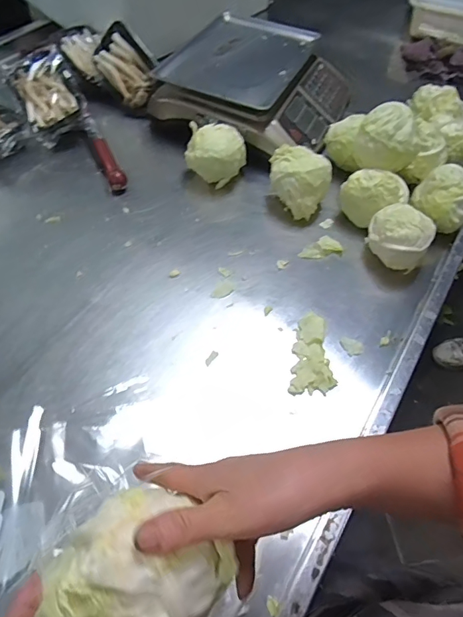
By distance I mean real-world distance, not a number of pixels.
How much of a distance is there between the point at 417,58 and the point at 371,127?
1.715 feet

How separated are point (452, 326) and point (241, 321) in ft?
3.900

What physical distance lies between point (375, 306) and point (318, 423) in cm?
22.1

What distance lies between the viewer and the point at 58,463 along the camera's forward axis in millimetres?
530

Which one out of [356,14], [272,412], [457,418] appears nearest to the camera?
[457,418]

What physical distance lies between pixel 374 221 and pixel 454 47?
66.3cm

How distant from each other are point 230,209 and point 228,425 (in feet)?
1.294

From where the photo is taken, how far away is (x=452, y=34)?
1.215 m

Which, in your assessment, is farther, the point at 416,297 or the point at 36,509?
the point at 416,297

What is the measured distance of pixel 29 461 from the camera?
1.742 feet

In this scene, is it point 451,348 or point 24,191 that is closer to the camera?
point 24,191

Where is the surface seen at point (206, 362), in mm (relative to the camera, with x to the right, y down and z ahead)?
(-35, 75, 623)

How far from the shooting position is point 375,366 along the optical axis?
0.627 metres

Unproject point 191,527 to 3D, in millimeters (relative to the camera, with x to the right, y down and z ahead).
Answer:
(-23, 125, 257)

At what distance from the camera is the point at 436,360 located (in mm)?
1514

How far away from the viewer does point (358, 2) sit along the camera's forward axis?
4.191ft

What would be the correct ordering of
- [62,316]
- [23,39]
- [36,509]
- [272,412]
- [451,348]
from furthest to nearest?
[451,348]
[23,39]
[62,316]
[272,412]
[36,509]

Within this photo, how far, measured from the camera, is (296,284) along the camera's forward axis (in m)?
0.717

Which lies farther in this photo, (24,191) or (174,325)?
(24,191)

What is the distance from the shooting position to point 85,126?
2.819 ft

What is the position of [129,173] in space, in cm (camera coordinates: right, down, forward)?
(-19.3, -25.6, 85.3)

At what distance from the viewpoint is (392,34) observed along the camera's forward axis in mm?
1211

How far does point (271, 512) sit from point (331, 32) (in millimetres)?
1362
